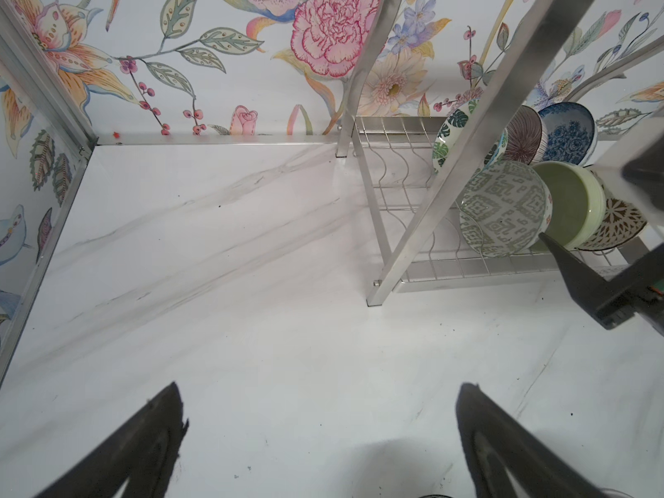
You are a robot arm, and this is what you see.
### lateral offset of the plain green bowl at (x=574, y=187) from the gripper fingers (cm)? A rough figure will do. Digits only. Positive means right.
31

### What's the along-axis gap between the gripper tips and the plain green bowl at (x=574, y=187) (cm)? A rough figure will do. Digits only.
26

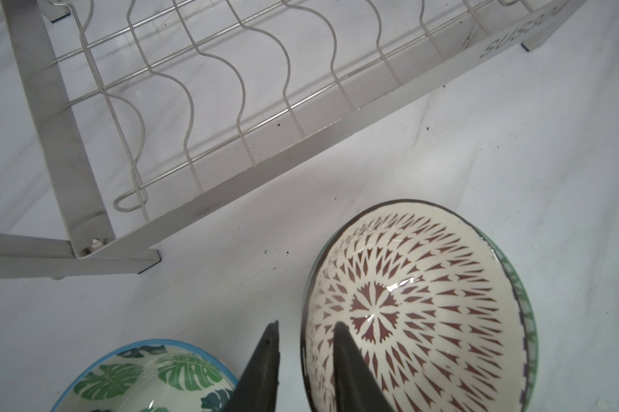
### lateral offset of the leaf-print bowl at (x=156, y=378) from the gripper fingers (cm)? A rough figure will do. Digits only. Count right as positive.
-10

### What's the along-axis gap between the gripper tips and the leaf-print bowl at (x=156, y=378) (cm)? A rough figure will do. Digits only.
3

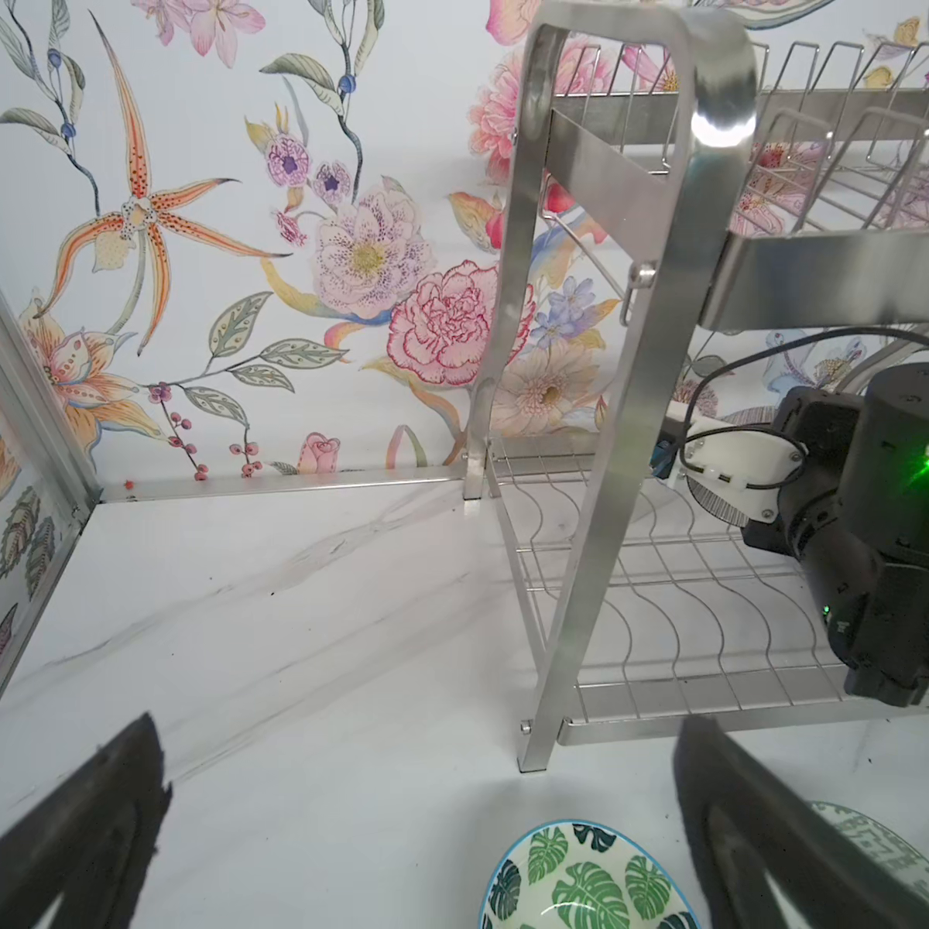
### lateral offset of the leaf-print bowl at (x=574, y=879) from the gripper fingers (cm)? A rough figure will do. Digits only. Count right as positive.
10

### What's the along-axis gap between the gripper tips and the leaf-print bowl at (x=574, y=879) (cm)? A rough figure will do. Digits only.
11

